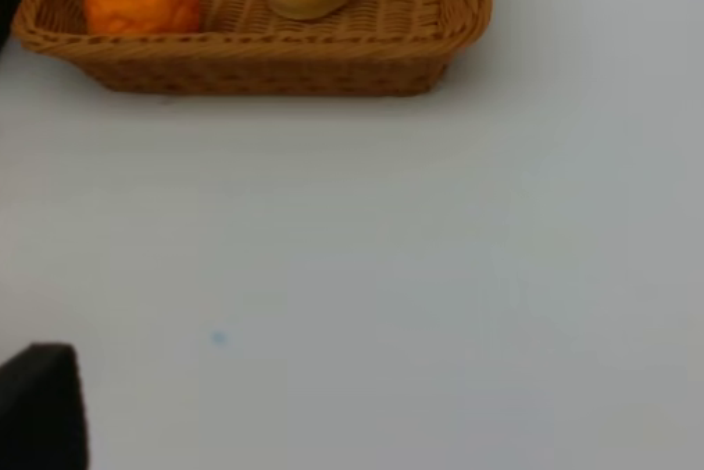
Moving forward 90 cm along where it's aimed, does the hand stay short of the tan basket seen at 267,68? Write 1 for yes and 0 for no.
0
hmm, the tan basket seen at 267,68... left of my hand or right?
left
